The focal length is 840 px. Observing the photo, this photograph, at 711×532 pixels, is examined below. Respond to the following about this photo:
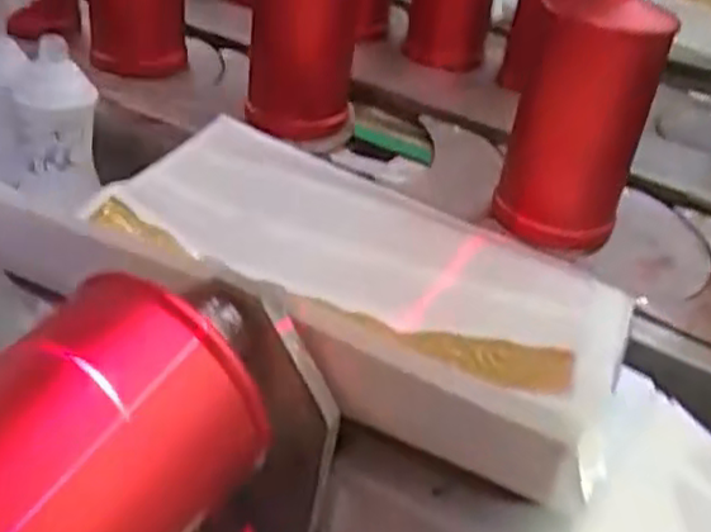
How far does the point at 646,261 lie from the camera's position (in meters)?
0.60

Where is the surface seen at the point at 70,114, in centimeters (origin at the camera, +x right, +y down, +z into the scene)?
(-19.6, -10.4, 56.8)

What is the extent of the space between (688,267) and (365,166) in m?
0.25

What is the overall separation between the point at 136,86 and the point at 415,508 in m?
0.51

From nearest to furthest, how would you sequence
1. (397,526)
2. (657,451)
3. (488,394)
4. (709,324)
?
(488,394)
(397,526)
(657,451)
(709,324)

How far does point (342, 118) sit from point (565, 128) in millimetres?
212

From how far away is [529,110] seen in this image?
0.59 metres

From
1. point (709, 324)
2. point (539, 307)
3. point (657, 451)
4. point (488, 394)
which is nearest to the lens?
point (488, 394)

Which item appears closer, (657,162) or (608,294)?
(608,294)

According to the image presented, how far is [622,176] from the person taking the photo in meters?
0.60

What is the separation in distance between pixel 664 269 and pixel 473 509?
0.32 meters

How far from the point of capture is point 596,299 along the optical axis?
1.538 feet

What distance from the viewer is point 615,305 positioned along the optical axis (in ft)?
1.55

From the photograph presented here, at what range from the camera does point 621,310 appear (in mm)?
471

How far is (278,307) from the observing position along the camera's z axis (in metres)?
0.32

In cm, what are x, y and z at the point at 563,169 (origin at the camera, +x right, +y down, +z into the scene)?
(14.5, -6.8, 58.7)

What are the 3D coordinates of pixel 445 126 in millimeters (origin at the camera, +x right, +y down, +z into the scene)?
(78, -122, 730)

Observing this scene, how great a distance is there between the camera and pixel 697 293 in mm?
577

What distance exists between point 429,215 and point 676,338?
6.41 inches

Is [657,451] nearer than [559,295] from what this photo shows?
Yes

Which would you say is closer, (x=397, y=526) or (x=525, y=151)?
(x=397, y=526)

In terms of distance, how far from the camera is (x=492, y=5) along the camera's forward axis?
0.92 m

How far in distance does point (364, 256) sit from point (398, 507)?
0.19 m
